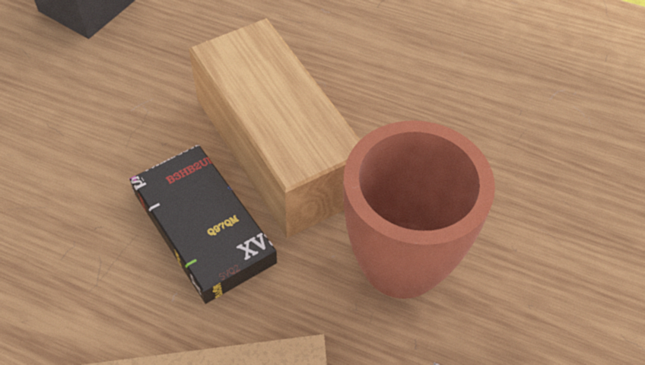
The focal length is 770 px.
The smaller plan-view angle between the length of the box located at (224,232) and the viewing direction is 36°.
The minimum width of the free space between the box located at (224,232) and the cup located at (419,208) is 0.028 m.
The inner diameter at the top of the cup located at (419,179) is 0.039 m.
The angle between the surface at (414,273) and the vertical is 7°.
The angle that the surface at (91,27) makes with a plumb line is 0°.
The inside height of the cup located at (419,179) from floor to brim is 0.048 m.
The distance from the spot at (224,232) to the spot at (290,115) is 0.051 m.
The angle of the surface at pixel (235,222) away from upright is 90°.
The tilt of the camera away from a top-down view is 35°.
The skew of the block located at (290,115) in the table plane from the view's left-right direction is 60°.
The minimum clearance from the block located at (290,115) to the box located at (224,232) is 0.009 m.
